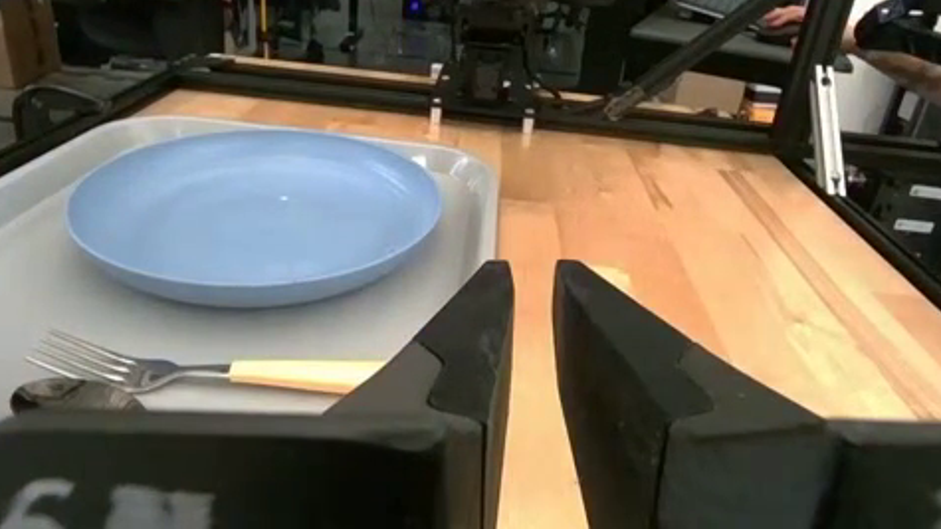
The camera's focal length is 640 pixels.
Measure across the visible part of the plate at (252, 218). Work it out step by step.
True size ≈ 23.4 cm
Edge pixels: (68, 218), (436, 218)
Size in pixels = 436 - 68 = 368 px
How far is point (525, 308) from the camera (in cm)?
42.0
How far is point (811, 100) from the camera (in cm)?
74.2
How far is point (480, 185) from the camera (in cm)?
56.6
